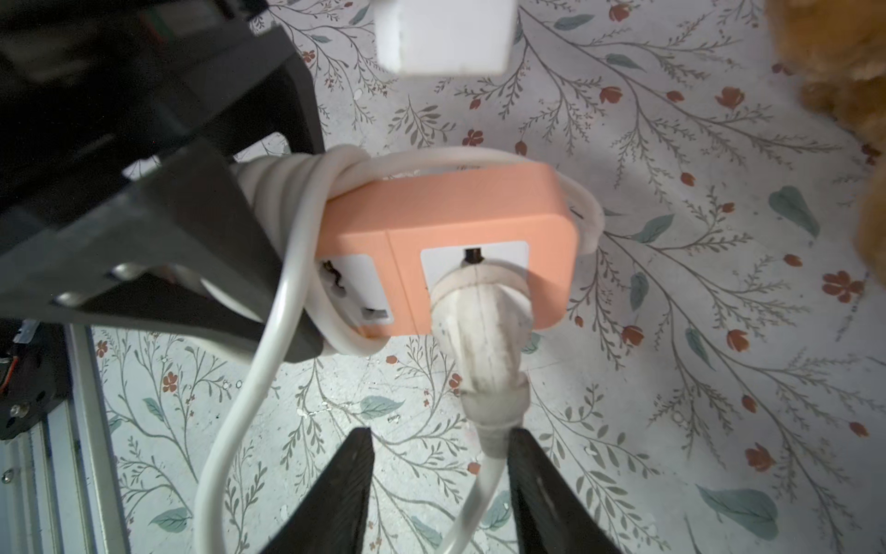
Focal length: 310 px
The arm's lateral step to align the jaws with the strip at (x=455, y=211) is 0.4 cm right.
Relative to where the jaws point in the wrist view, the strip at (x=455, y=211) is 6.1 cm up.
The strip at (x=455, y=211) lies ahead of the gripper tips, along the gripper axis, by 2.8 cm.
